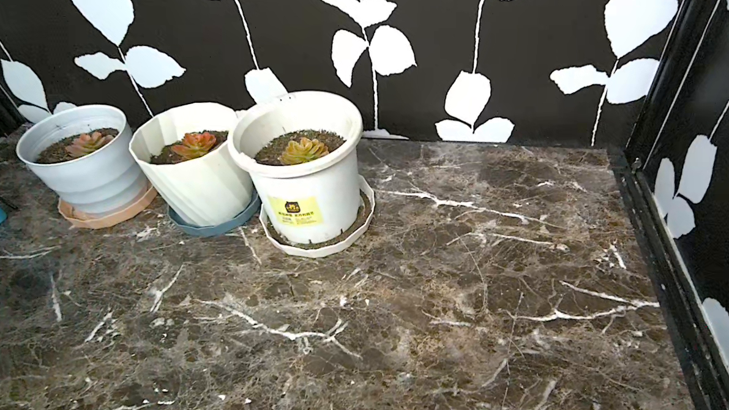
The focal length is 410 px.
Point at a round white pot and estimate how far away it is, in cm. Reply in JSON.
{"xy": [96, 182], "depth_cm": 56.1}
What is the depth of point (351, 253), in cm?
56.9
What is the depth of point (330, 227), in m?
0.565
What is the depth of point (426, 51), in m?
0.672
